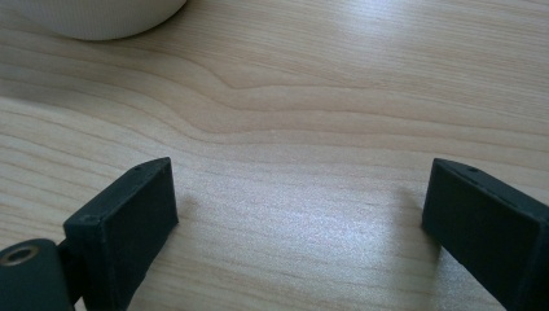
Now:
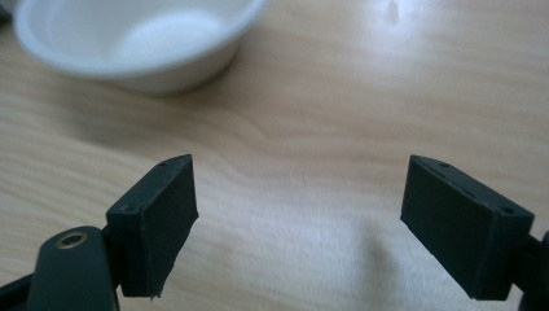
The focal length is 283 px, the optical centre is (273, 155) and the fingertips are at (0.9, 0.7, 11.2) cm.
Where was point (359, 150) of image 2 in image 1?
[334, 100]
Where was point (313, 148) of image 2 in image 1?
[282, 99]
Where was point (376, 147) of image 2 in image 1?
[353, 95]
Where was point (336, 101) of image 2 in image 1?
[308, 47]
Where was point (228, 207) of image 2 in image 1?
[179, 168]
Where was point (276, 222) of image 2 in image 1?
[238, 183]
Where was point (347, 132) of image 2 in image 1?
[321, 81]
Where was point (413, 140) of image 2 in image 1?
[396, 88]
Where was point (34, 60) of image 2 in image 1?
out of view
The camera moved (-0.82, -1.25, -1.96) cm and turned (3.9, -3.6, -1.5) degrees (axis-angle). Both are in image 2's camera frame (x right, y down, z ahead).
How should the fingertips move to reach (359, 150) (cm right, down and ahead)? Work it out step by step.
Match in image 1: (334, 100)
Lens distortion: small
Corrected for the turn = (334, 100) rotated by (-3.9, 3.6, 1.5) degrees = (353, 121)
Parallax in y = 121 - 150 = -29 px
Pixels from centre = 121 - 155 = -34 px
Depth = (focal length * move down - pixels from centre * move ahead) / parallax = (283 * (-1.25) - (-34) * (-1.96)) / (-29) = (-353.75 - 66.64) / (-29) = -420.39 / (-29) = 14.5 cm
Right of the camera = (x - centre x) * depth / focal length = (359 - 273) * 14.5 / 283 = 4.4 cm
Down from the camera = (y - centre y) * depth / focal length = (150 - 155) * 14.5 / 283 = -0.3 cm
From the fingertips = (right, down, depth) - fingertips = (4.4, -0.3, 14.5) - (0.9, 0.7, 11.2) = (3.5, -1.0, 3.3) cm
If I closed now, would that point be between the fingertips? no
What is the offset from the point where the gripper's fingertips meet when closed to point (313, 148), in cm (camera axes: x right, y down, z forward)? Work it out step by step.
Match in image 1: (282, 99)
Lens distortion: small
Corrected for the turn = (282, 99) rotated by (-3.9, 3.6, 1.5) degrees = (301, 119)
Parallax in y = 119 - 148 = -29 px
Pixels from centre = 119 - 155 = -36 px
Depth = (focal length * move down - pixels from centre * move ahead) / parallax = (283 * (-1.25) - (-36) * (-1.96)) / (-29) = (-353.75 - 70.56) / (-29) = -424.31 / (-29) = 14.6 cm
Right of the camera = (x - centre x) * depth / focal length = (313 - 273) * 14.6 / 283 = 2.1 cm
Down from the camera = (y - centre y) * depth / focal length = (148 - 155) * 14.6 / 283 = -0.4 cm
From the fingertips = (right, down, depth) - fingertips = (2.1, -0.4, 14.6) - (0.9, 0.7, 11.2) = (1.2, -1.1, 3.4) cm
If I closed now, would that point be between the fingertips? no
